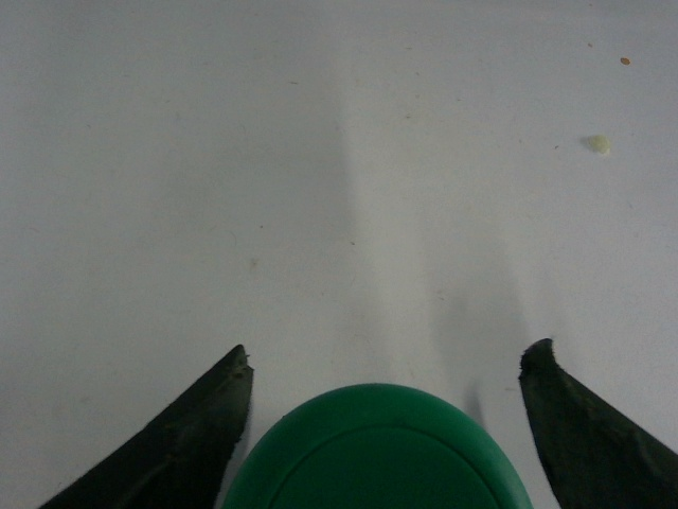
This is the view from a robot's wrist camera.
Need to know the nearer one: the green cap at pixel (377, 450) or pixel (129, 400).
the green cap at pixel (377, 450)
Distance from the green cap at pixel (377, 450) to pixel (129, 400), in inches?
3.2 in
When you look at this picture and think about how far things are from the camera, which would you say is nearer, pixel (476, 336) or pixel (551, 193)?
pixel (476, 336)
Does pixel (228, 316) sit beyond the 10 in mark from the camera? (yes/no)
no
